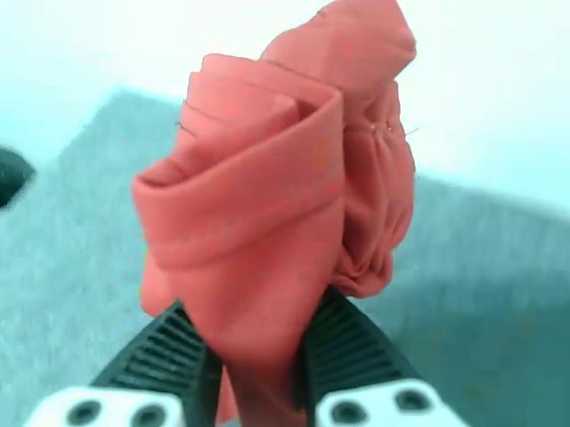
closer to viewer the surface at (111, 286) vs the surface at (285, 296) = The surface at (285, 296)
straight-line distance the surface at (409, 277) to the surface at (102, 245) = 29.3 cm
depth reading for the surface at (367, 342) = 9.2 cm
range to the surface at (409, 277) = 33.6 cm
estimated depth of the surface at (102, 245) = 40.5 cm
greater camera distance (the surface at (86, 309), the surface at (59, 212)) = The surface at (59, 212)
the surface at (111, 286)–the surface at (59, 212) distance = 11.8 cm
